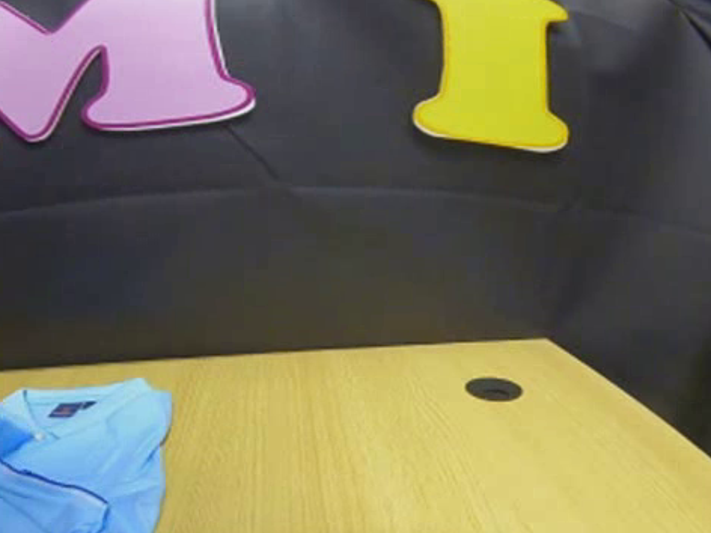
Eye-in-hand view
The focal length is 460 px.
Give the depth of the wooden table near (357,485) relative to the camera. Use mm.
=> Close to 279 millimetres.
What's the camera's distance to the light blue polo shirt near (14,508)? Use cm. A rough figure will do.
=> Roughly 21 centimetres from the viewpoint.
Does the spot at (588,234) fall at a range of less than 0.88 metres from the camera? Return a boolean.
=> true
